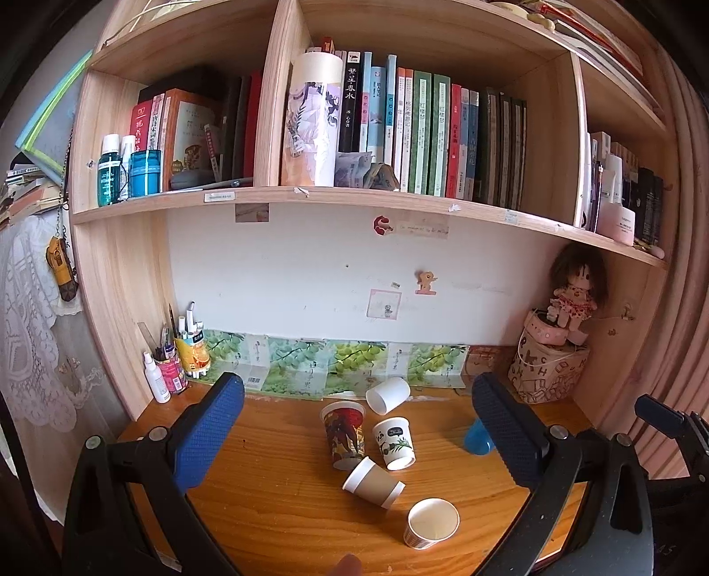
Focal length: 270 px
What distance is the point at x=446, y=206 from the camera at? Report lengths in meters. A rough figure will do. Somewhere near 0.26 m.
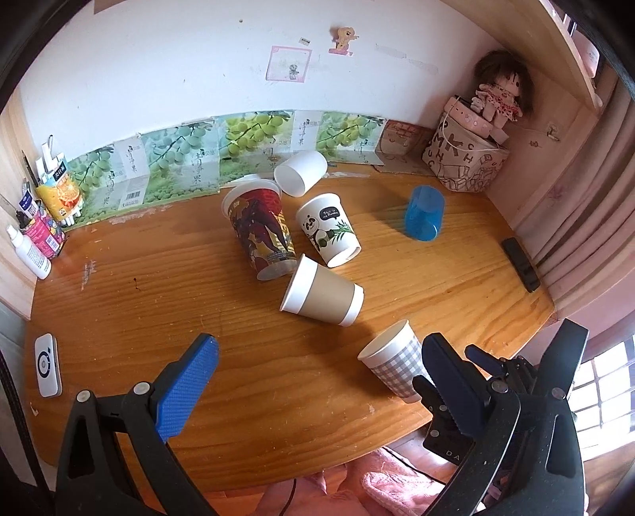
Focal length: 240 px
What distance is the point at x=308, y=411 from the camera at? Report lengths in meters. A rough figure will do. Somewhere near 0.24 m.
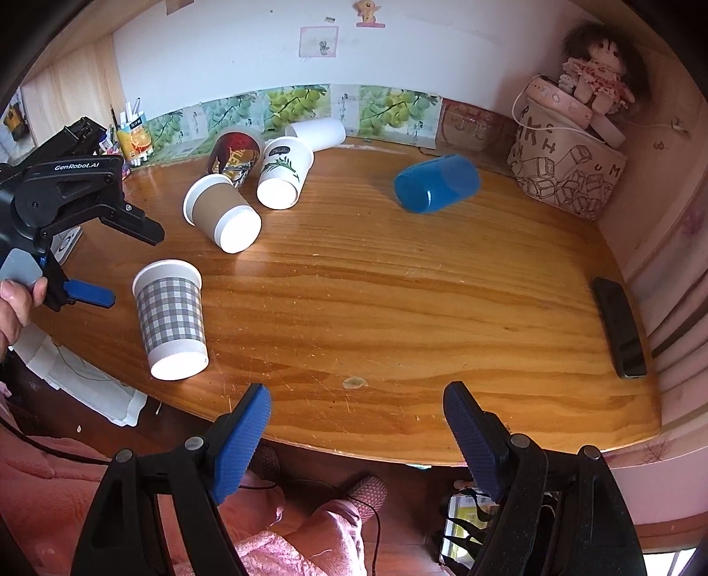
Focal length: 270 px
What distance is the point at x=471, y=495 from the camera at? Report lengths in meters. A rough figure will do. Somewhere near 0.66 m.
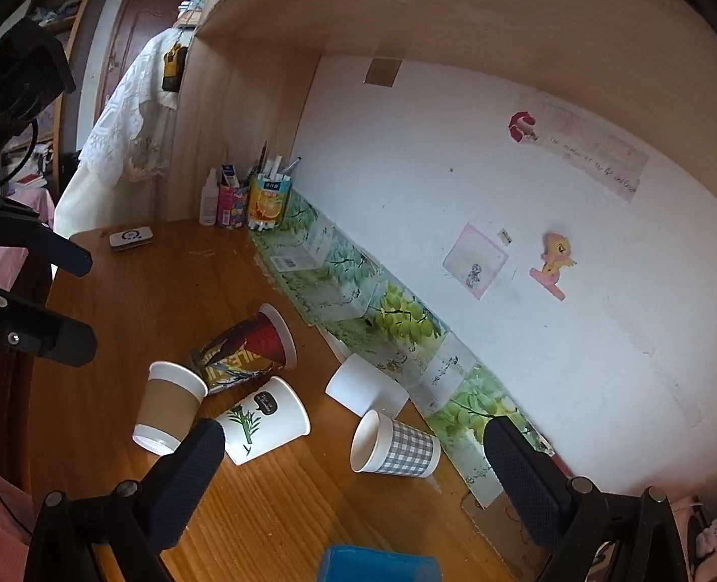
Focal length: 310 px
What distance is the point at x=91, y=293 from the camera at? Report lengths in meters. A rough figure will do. Somewhere near 0.38 m.
